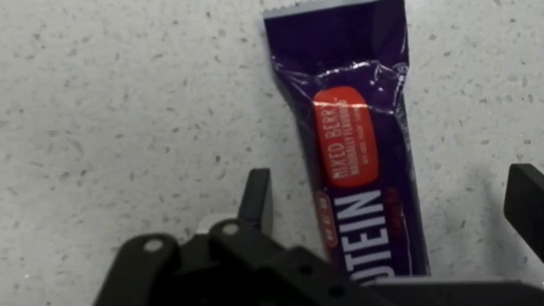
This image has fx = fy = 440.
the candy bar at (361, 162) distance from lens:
0.153 m
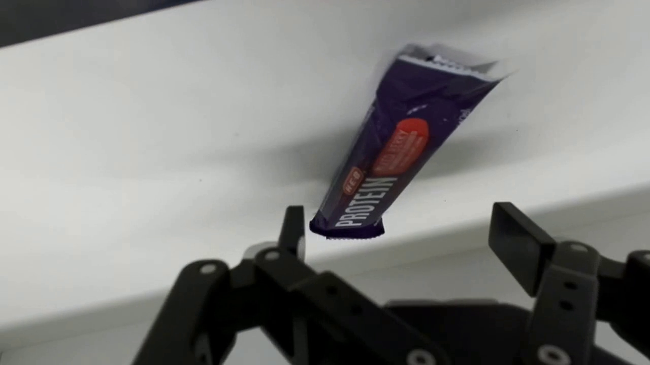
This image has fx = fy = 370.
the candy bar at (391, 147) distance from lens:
0.165 m
